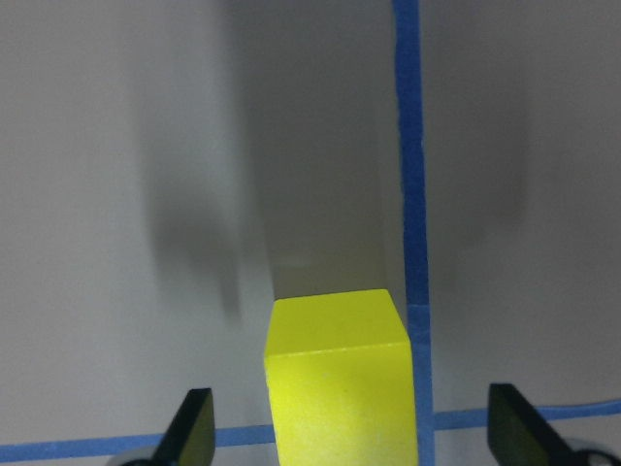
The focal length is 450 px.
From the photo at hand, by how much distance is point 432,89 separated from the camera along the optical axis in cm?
17.6

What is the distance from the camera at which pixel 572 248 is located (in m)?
0.19

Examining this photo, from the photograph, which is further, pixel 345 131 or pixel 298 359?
pixel 345 131

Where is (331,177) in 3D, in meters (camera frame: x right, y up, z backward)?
(0.007, 0.024, -0.185)

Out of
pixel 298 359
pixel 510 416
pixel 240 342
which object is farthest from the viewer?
pixel 240 342

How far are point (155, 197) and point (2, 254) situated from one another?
73mm

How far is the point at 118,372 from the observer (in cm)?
20.7

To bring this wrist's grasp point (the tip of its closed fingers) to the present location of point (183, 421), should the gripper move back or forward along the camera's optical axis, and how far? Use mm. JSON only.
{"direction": "back", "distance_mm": 37}

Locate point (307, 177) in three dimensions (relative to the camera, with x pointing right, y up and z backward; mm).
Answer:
(-2, 24, -185)

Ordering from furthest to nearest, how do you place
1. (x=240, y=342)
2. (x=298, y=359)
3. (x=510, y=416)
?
(x=240, y=342) → (x=298, y=359) → (x=510, y=416)

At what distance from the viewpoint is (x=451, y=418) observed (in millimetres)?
213

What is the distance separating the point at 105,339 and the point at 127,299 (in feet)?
0.07

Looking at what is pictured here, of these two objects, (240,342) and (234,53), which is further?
(240,342)

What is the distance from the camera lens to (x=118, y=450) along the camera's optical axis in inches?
8.57

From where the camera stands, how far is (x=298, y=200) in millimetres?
187

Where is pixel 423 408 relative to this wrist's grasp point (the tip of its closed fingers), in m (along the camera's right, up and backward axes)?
(0.039, -0.024, -0.051)

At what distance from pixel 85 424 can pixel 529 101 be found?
24.4cm

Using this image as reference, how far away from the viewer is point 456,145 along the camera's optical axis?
18.1 cm

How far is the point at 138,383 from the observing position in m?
0.21

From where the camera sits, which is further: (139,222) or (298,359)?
(139,222)

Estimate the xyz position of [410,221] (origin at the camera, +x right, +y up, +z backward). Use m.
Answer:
(0.041, 0.005, -0.189)

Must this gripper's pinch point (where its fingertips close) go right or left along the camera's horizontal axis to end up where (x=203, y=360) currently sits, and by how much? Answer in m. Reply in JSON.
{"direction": "left", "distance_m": 0.063}

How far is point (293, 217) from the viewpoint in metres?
0.19

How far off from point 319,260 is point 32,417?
0.16 metres

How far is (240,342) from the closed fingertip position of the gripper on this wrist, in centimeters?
6.3

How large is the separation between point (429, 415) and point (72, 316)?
0.557 feet

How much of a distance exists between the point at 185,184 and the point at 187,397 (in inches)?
3.40
